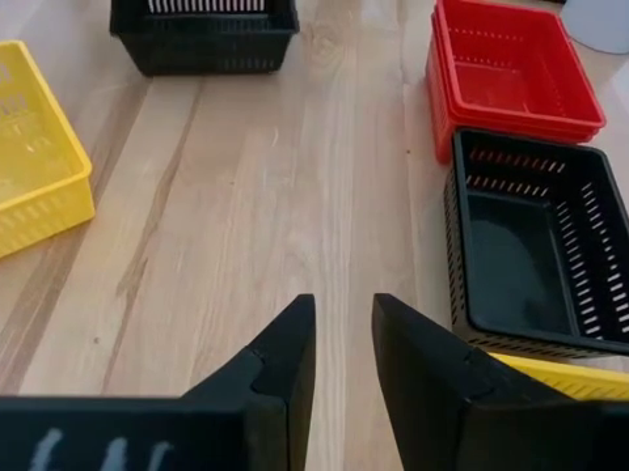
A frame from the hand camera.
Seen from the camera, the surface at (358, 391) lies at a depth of 25.2 centimetres.
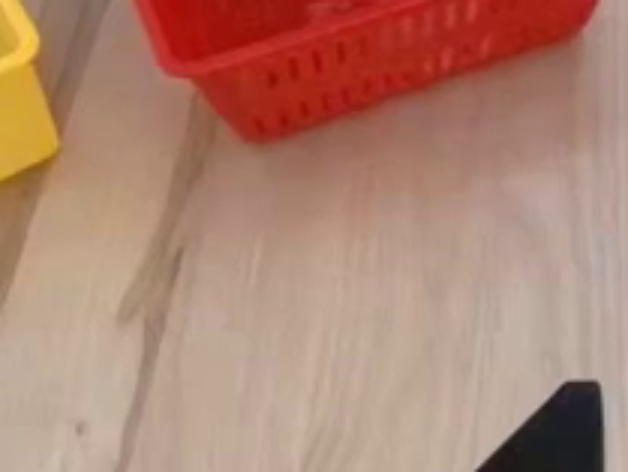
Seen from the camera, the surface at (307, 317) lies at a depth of 29.2 centimetres.
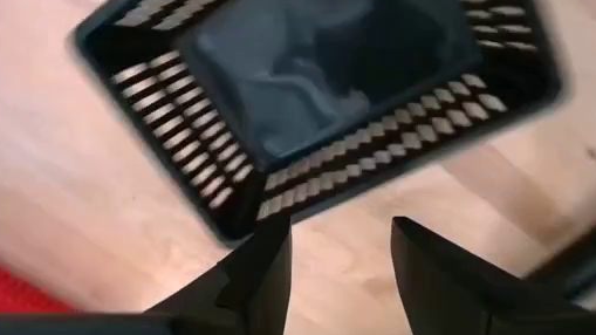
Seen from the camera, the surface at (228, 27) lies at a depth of 20.2 centimetres.
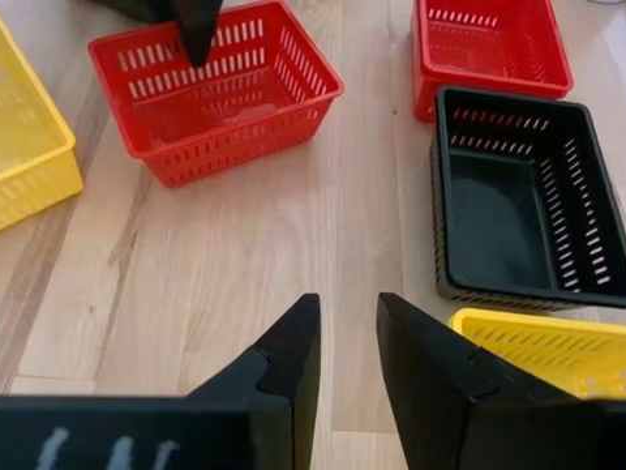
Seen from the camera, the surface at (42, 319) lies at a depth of 25.2 centimetres.
